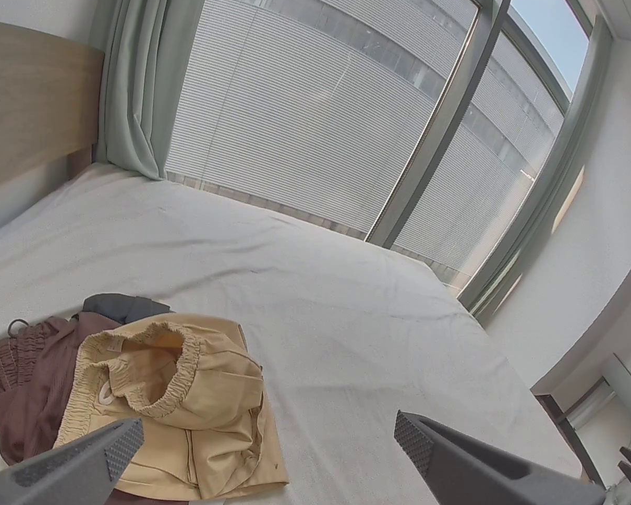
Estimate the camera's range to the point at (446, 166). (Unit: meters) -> The camera is separated from the point at (446, 166) by 1.560 m.
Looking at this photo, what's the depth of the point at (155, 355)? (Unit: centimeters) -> The depth of the point at (155, 355) is 30.5 cm.
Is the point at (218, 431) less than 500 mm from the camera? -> yes
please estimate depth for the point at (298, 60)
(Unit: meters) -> Relative to the camera, the point at (298, 60) sits at a depth of 1.154 m.
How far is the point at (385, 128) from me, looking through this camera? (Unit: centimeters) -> The point at (385, 128) has a depth from the camera of 145.4 cm.
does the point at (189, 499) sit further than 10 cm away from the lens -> yes
